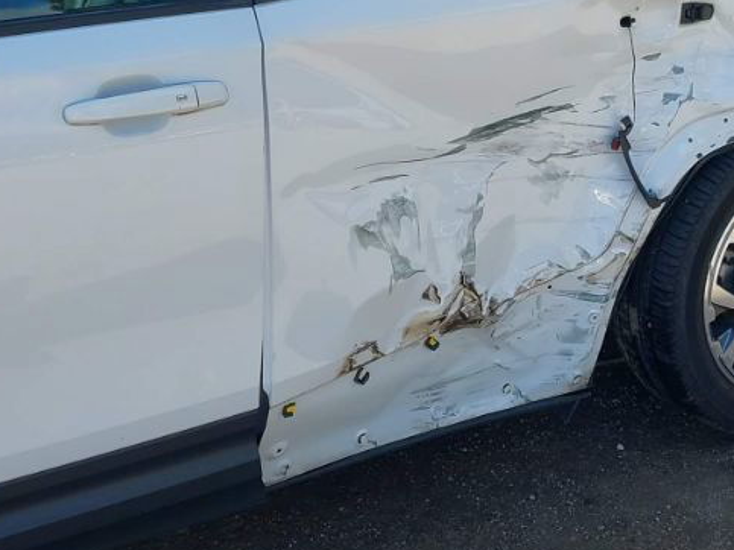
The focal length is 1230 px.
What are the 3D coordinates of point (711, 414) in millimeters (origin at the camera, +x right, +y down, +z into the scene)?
(884, 358, 3112)

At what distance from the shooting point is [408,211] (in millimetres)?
2550

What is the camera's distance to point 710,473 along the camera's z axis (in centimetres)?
319

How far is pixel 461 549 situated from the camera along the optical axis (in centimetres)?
297

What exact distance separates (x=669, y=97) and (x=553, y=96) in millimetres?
336

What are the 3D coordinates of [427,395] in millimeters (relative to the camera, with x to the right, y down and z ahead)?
(138, 266, 2766)

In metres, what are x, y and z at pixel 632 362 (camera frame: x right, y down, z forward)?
(0.68, 0.23, 3.14)

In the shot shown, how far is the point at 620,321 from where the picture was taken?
3.09 meters

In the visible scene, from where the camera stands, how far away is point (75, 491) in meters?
2.38

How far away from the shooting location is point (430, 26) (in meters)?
2.50

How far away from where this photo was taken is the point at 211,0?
2.33 m

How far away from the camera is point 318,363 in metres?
2.55

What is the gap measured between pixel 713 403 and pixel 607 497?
0.36m

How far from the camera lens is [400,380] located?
8.84 ft
